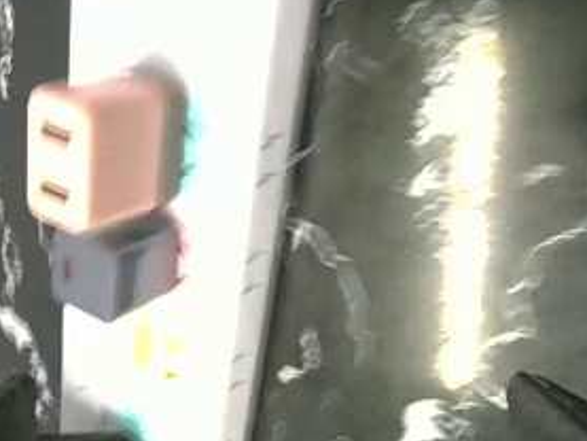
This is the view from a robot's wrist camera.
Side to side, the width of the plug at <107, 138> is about 2in.
